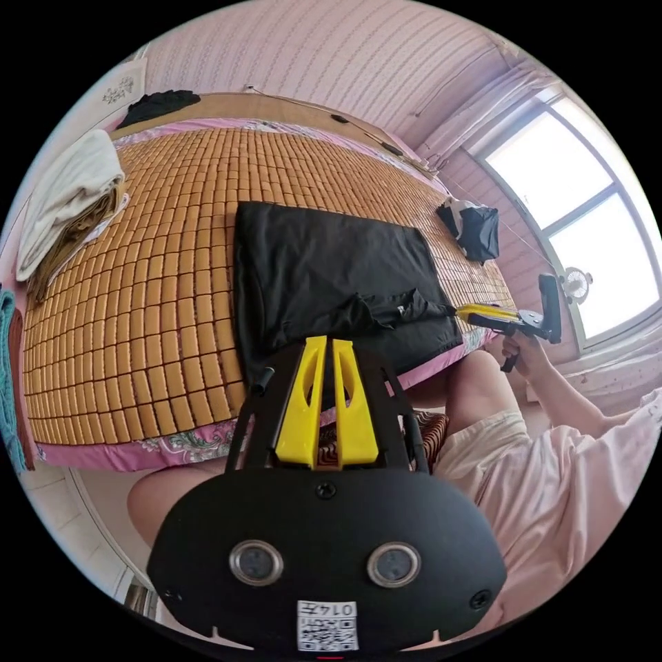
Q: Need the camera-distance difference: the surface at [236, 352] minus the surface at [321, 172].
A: Around -20.8 cm, I think.
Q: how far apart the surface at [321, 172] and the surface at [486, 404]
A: Looks like 72.7 cm.
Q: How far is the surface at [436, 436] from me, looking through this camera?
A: Maybe 32.4 cm.
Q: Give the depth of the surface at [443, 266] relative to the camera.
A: Its depth is about 52.6 cm.
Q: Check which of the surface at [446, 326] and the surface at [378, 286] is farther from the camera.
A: The surface at [446, 326] is further away.
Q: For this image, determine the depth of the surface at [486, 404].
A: That's 33.0 cm.
